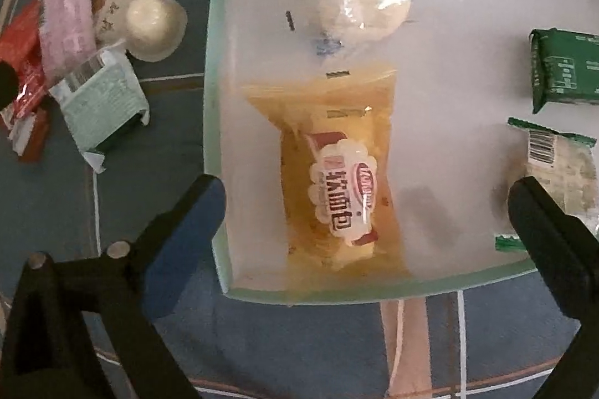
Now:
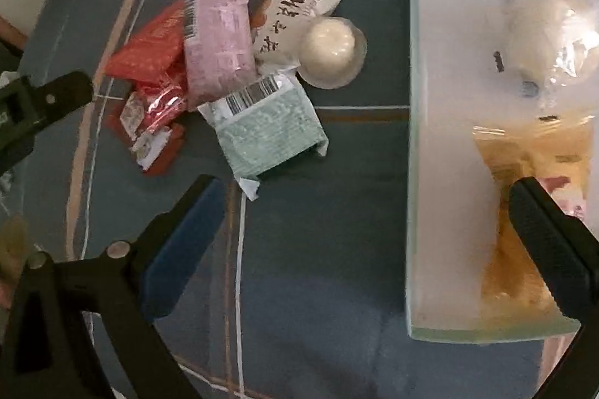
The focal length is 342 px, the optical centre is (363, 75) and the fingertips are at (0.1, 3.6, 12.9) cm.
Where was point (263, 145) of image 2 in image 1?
[95, 118]
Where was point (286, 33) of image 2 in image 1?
[119, 13]
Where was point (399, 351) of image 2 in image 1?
[234, 313]
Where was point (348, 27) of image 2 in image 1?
[162, 2]
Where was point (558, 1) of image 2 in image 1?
out of view
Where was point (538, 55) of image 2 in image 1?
[320, 10]
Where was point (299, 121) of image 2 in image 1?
[121, 93]
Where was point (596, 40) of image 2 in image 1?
out of view
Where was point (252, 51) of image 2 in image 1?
[94, 33]
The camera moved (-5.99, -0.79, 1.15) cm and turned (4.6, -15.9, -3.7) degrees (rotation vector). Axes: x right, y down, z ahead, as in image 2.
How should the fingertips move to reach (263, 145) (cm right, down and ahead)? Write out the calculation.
Same point in image 1: (95, 118)
Lens distortion: too large to triangulate
Depth by eye ≈ 18.8 cm
Right of the camera ≈ -5.8 cm
Down from the camera ≈ 4.0 cm
From the fingertips = (right, down, depth) − fingertips = (-5.8, 4.0, 18.8) − (0.1, 3.6, 12.9) = (-5.9, 0.4, 5.9) cm
Between the fingers? no
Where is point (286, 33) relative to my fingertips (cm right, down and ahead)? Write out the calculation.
Same point in image 1: (119, 13)
Lens distortion: too large to triangulate
Depth by eye ≈ 23.0 cm
Right of the camera = (x − centre x) × depth / focal length = (286 − 363) × 23.0 / 342 = -5.2 cm
Down from the camera = (y − centre y) × depth / focal length = (33 − 75) × 23.0 / 342 = -2.8 cm
From the fingertips = (right, down, depth) − fingertips = (-5.2, -2.8, 23.0) − (0.1, 3.6, 12.9) = (-5.3, -6.4, 10.1) cm
Between the fingers? no
